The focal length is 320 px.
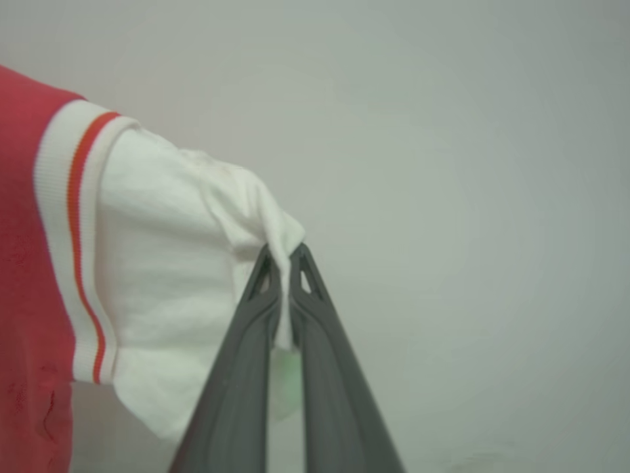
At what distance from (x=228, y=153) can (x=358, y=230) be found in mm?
128

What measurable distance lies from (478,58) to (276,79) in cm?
15.7

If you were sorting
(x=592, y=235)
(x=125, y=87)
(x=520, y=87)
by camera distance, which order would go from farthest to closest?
(x=592, y=235), (x=520, y=87), (x=125, y=87)

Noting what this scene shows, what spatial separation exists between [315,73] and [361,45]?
4.0cm

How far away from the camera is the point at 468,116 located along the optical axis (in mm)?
268

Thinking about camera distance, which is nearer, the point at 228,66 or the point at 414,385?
the point at 228,66

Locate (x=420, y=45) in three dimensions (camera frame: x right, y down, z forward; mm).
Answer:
(79, -145, 247)

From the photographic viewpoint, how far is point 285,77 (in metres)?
0.241

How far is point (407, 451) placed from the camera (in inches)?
14.61

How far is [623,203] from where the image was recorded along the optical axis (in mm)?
309

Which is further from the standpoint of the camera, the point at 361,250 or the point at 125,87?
the point at 361,250

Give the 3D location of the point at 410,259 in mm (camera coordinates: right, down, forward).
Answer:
(86, 21, 300)

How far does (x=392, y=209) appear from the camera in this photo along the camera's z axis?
0.931 ft

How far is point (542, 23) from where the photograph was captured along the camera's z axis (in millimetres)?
251

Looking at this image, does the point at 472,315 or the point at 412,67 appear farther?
the point at 472,315

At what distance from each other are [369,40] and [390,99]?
0.151 ft

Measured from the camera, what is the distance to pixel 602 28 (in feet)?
0.837

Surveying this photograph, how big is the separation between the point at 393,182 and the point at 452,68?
9.7cm

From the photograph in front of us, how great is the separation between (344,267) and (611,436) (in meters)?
0.419

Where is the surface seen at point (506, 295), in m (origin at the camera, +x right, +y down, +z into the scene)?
(0.183, 0.057, 0.324)

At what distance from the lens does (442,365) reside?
34.1 centimetres

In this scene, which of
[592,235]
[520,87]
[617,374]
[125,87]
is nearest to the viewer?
[125,87]

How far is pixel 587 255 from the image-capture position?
12.65 inches
